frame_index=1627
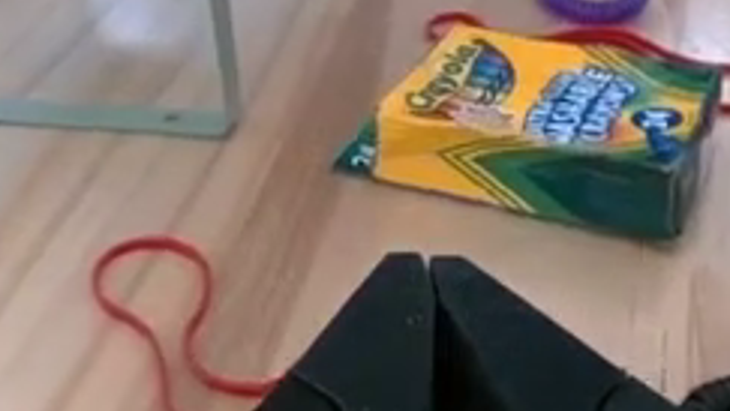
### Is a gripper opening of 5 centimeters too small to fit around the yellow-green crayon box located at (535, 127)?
yep

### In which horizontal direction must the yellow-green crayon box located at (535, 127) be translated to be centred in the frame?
left

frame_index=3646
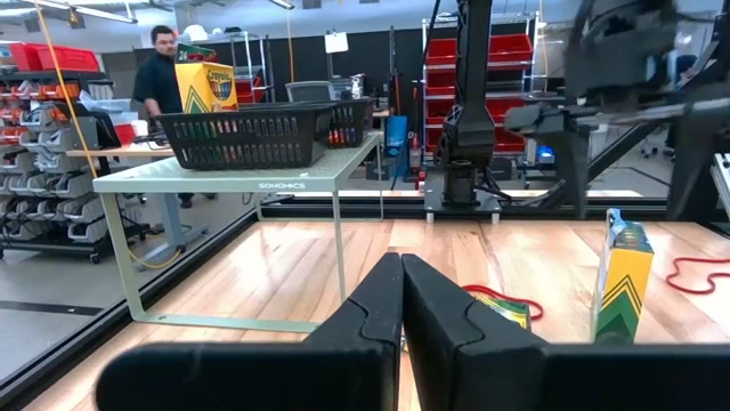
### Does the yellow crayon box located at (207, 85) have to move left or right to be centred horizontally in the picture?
right

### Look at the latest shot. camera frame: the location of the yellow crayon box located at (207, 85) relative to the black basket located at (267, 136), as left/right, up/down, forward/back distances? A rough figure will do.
left: 6 centimeters, up: 5 centimeters and forward: 1 centimeter

